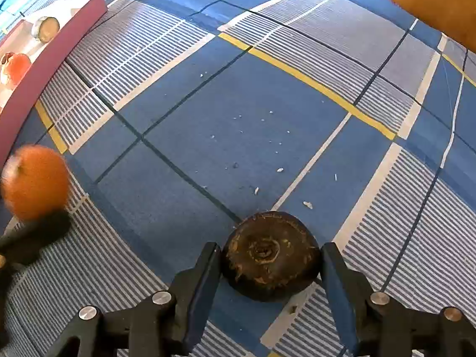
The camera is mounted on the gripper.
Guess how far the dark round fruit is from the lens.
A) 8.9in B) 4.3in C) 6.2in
B
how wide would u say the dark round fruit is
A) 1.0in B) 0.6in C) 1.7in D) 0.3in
C
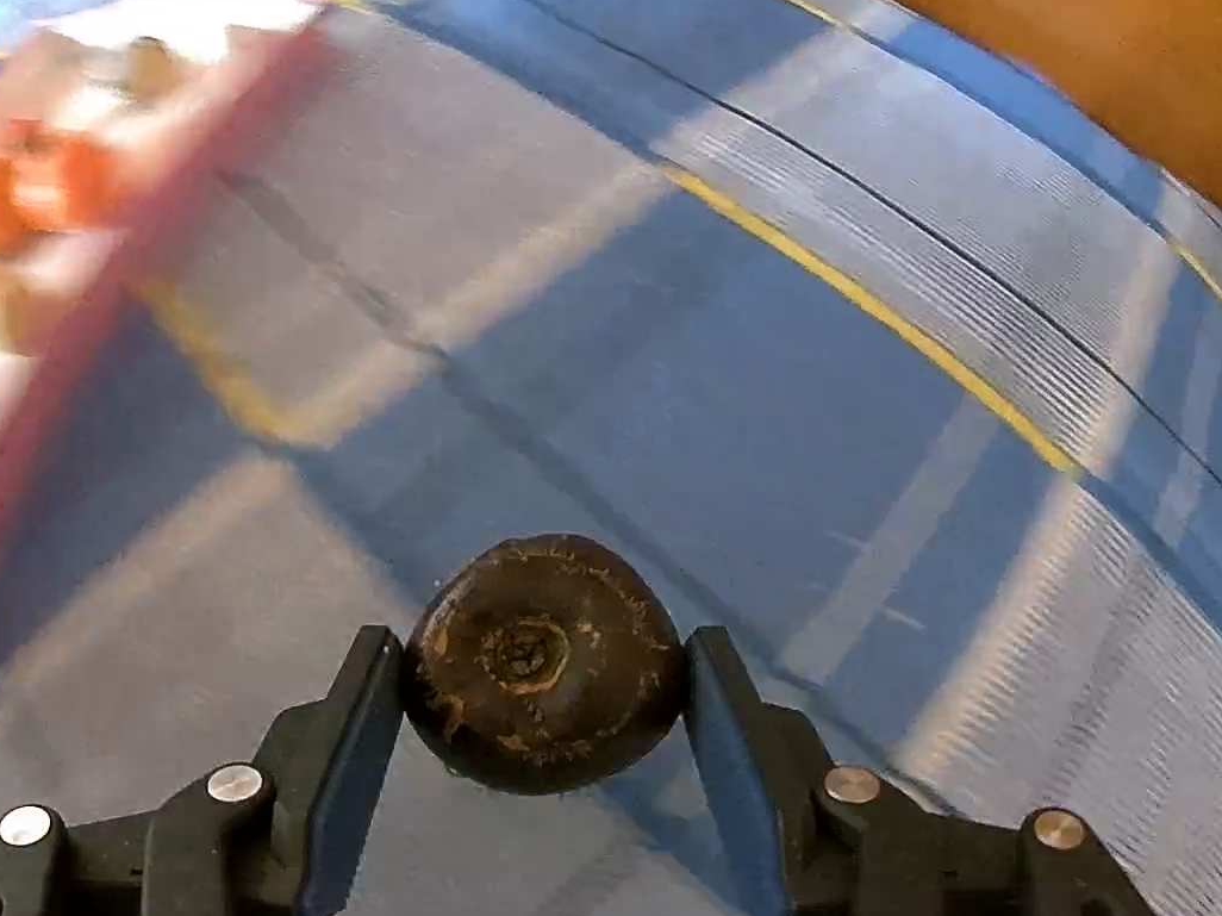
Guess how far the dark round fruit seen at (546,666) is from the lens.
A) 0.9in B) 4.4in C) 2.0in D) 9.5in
B
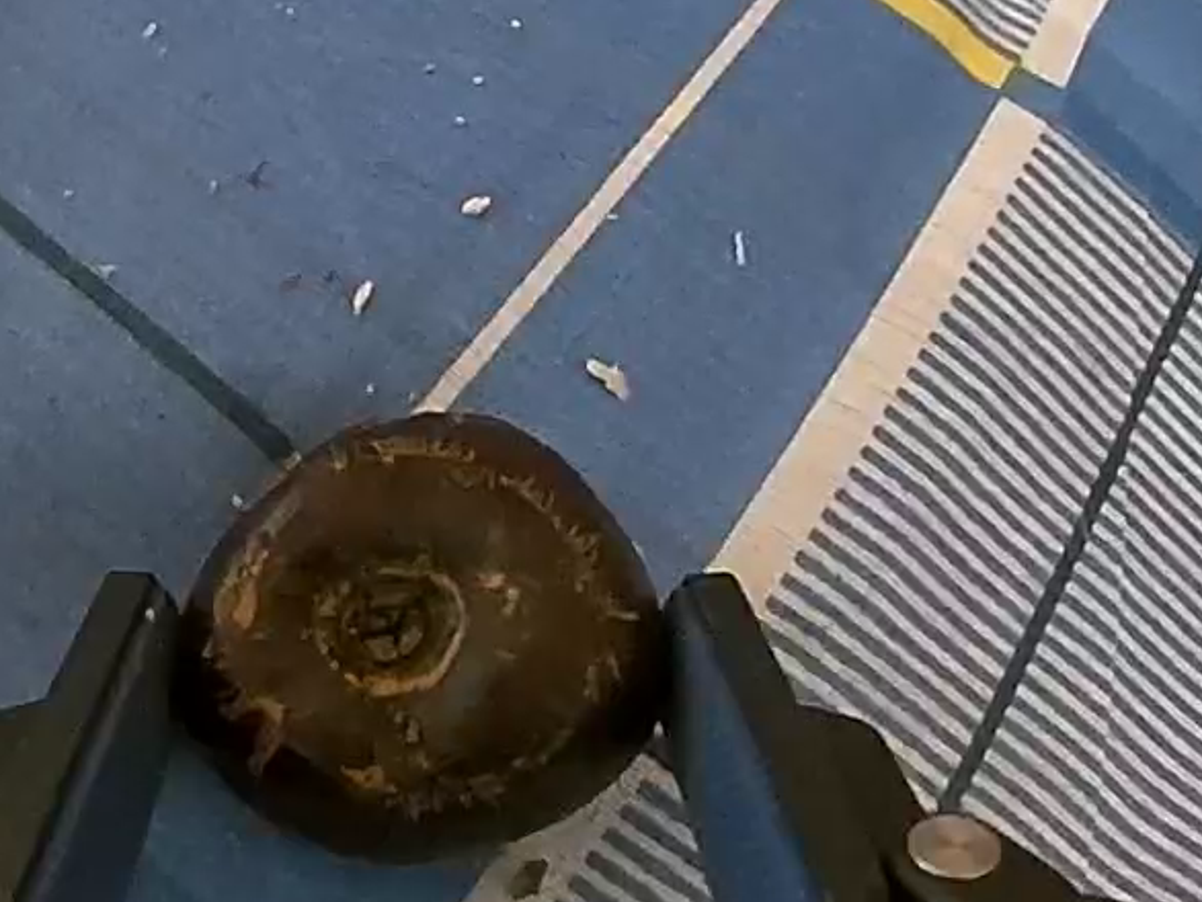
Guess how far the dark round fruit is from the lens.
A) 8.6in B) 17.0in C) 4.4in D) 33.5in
C
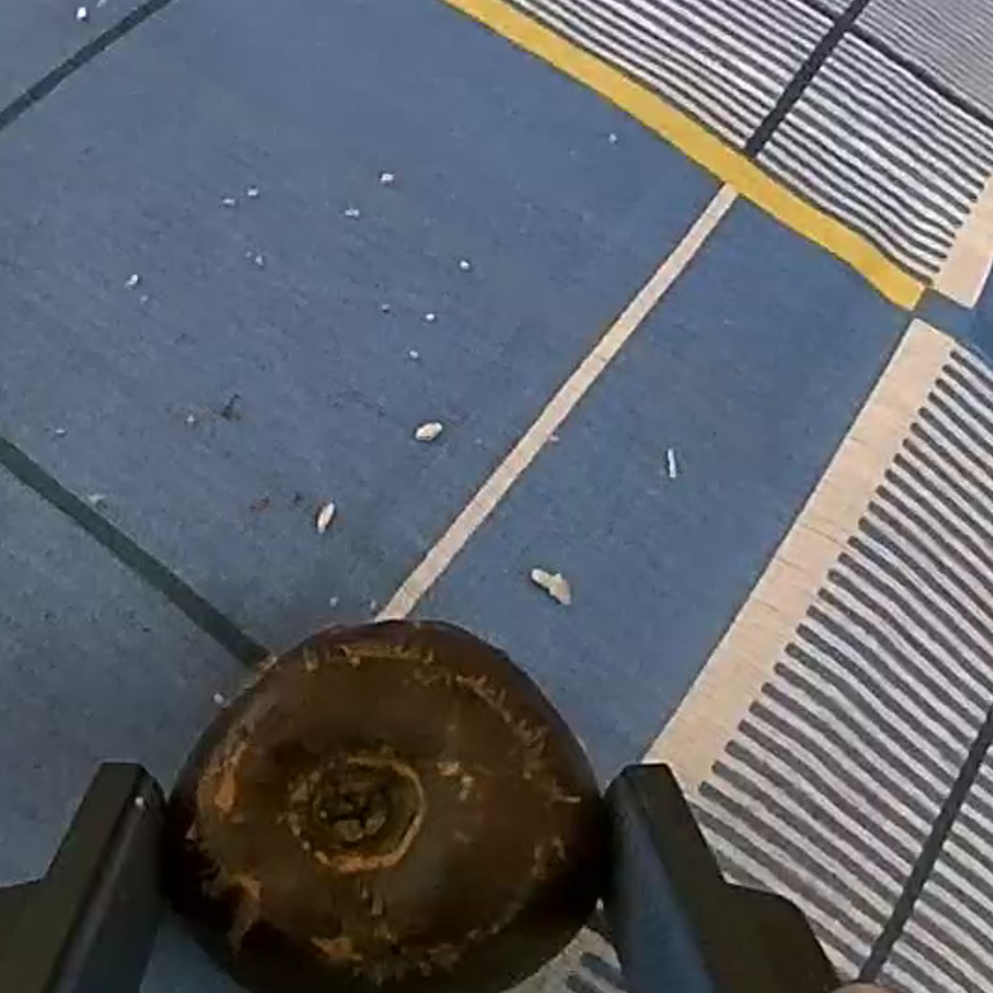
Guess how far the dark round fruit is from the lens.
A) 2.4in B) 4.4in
B
